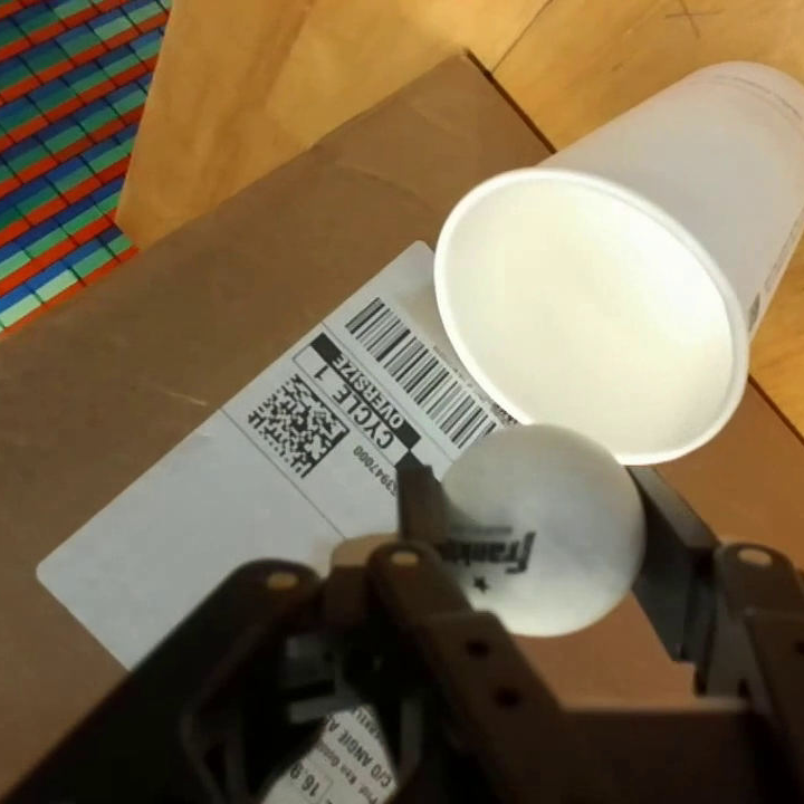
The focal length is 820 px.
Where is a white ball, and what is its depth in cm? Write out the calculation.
Position in the image: (560, 504)
Edge pixels: (535, 427), (555, 636)
Span in the image = √((555 − 535)² + (636 − 427)²) = 210 px
Real span ≈ 3.8 cm
Depth = focal length × real span ÷ span in the image = 820 × 3.8 ÷ 210 = 14.8 cm
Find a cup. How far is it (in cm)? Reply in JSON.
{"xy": [737, 191], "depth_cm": 19.6}
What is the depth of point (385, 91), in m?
0.35
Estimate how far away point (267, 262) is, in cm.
24.0
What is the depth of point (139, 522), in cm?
19.9
